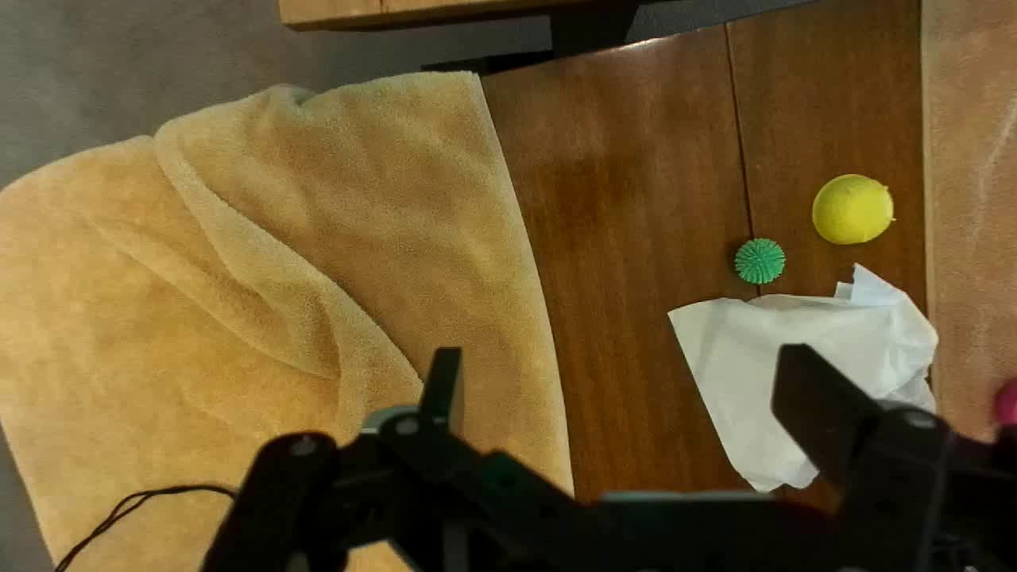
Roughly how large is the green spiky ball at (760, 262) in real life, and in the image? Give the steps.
Actual span: about 3.9 cm
Edges: (760, 238), (760, 284)
Apparent span = 284 - 238 = 46 px
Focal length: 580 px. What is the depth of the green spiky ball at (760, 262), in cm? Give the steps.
Depth = focal length * actual span / apparent span = 580 * 3.9 / 46 = 49.2 cm
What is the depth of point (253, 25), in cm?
128.5
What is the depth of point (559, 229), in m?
0.528
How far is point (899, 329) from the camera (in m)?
0.489
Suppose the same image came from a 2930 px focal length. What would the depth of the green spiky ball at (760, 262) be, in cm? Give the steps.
Depth = focal length * actual span / apparent span = 2930 * 3.9 / 46 = 248.4 cm
